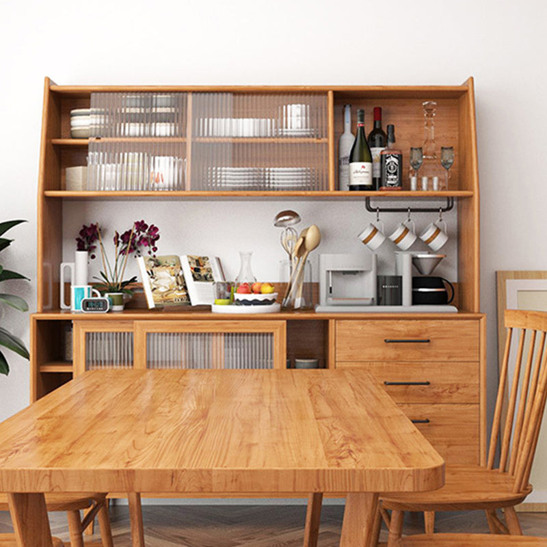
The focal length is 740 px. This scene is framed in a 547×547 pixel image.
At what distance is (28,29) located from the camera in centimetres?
381

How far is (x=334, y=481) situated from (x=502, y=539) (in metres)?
0.78

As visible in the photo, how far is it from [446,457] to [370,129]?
1.65m

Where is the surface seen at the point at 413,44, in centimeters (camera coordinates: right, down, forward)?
(72, -119, 381)

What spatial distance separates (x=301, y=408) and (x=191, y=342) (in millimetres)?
1774

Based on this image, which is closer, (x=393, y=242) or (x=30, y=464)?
(x=30, y=464)

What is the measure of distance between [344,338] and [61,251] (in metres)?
1.54

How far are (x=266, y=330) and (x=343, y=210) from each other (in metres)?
0.83

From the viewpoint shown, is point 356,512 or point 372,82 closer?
point 356,512

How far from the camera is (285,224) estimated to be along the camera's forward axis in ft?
11.9

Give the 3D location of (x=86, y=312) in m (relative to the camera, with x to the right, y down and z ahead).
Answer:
(-0.87, 0.18, 3.43)

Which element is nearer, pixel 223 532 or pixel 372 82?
pixel 223 532

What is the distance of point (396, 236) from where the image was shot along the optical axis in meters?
3.66

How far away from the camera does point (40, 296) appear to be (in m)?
3.43

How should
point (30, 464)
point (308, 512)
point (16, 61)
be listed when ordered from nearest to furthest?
point (30, 464), point (308, 512), point (16, 61)

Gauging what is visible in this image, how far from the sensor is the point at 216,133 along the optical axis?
3.55 meters

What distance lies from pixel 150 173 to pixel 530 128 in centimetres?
195

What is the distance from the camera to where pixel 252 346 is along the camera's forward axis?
11.1 ft

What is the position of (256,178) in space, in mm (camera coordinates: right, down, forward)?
(-80, -456, 3529)

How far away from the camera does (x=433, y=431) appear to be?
3.32m

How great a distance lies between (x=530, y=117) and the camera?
380 centimetres

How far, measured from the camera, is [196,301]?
3.61m

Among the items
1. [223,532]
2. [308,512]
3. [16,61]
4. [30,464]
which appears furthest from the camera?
[16,61]
